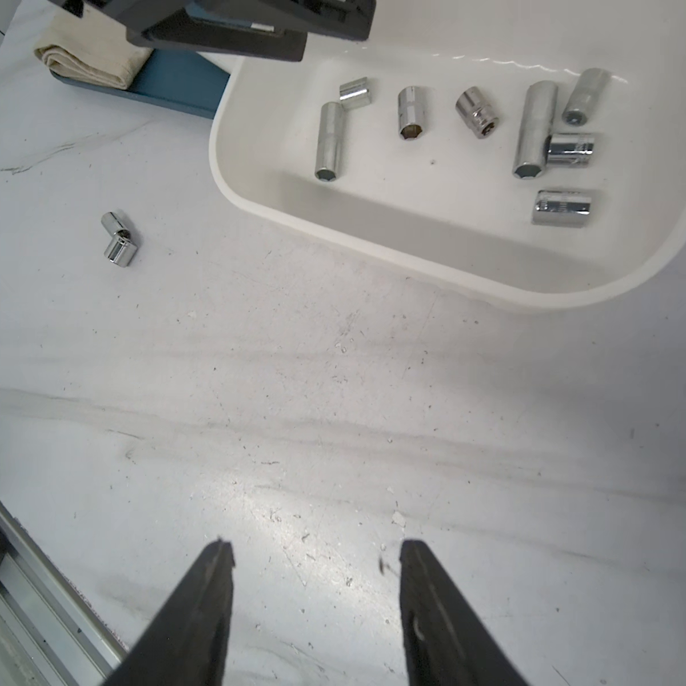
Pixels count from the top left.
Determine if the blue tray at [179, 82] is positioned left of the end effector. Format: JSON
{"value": true}
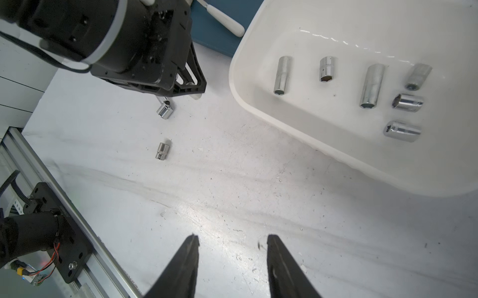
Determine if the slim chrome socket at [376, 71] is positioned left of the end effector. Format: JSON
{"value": false}
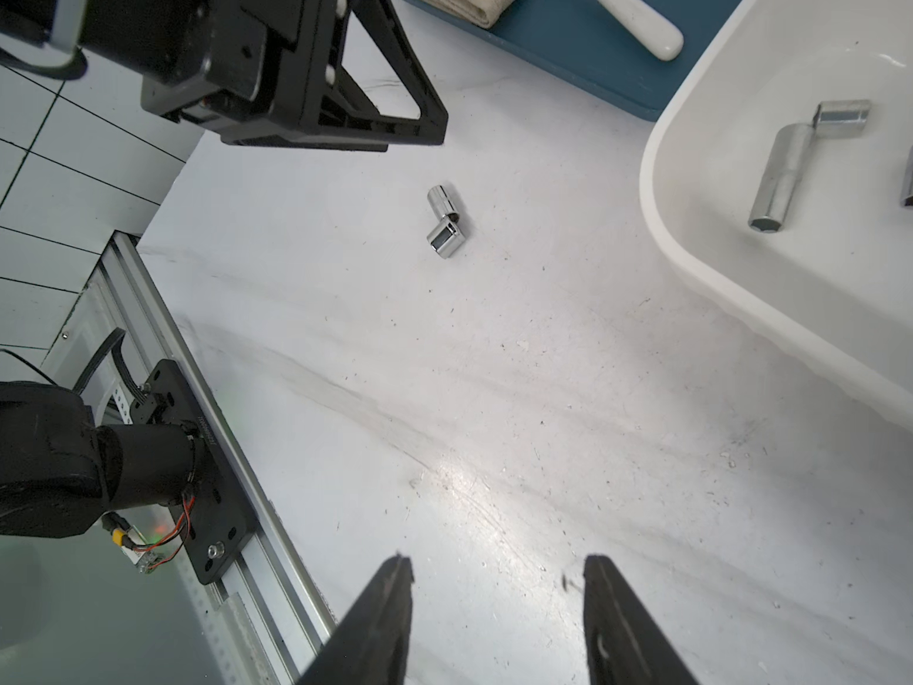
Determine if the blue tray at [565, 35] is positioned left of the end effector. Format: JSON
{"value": false}
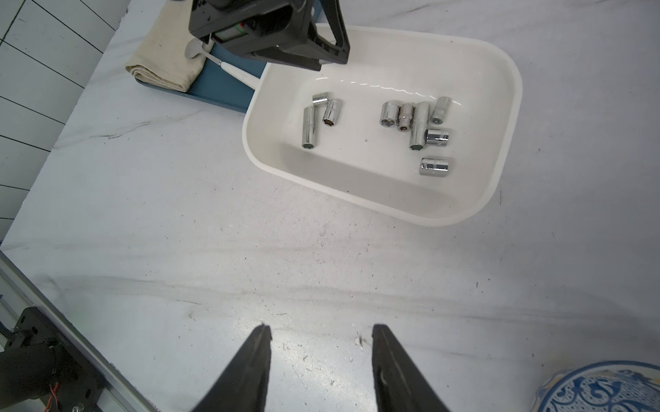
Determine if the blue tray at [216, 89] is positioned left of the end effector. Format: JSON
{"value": true}
